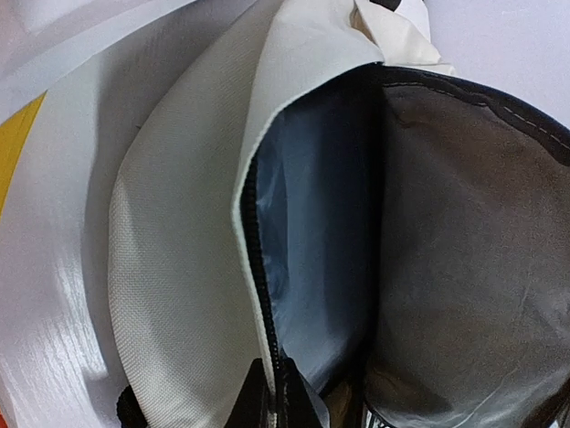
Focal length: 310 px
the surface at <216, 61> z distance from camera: 9.9 cm
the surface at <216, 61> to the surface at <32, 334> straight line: 11.8 cm
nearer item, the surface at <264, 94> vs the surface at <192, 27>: The surface at <264, 94>
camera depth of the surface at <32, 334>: 7.9 cm
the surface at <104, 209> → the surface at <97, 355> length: 5.9 cm
